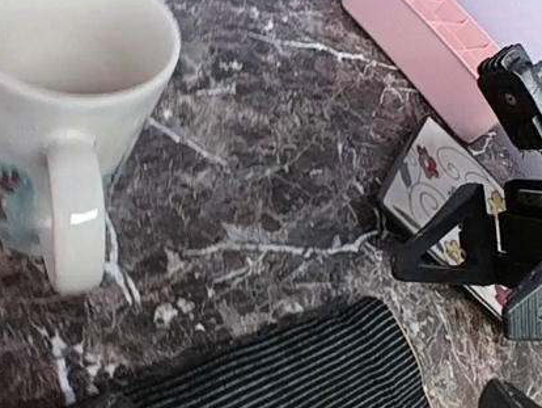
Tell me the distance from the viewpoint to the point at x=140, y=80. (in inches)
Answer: 7.2 in.
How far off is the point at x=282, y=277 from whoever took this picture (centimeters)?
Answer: 31.1 cm.
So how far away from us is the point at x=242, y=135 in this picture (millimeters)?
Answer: 370 mm.
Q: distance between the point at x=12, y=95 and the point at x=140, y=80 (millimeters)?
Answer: 67 mm.
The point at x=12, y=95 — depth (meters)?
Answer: 0.126 m.
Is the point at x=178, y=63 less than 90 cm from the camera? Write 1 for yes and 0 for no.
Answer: 1
